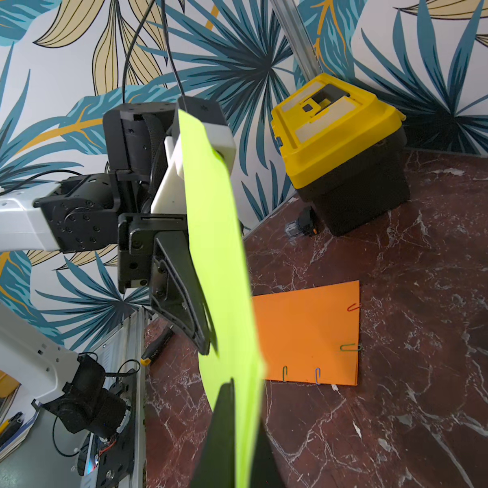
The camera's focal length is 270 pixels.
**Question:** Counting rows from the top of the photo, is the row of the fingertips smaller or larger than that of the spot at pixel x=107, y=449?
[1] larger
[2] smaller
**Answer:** [2]

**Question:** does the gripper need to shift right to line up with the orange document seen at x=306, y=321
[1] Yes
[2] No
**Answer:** [1]

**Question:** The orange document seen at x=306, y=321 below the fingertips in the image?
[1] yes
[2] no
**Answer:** [2]

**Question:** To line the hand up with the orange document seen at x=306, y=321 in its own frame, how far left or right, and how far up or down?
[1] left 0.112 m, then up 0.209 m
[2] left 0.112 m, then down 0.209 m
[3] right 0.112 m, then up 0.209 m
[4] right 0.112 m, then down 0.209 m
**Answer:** [4]

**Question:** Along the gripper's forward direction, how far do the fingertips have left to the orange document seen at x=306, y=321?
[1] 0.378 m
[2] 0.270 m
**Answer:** [2]

